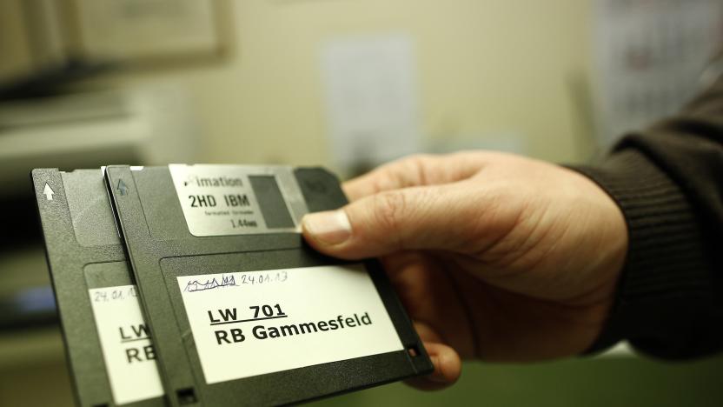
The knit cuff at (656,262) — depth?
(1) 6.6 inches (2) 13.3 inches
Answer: 2
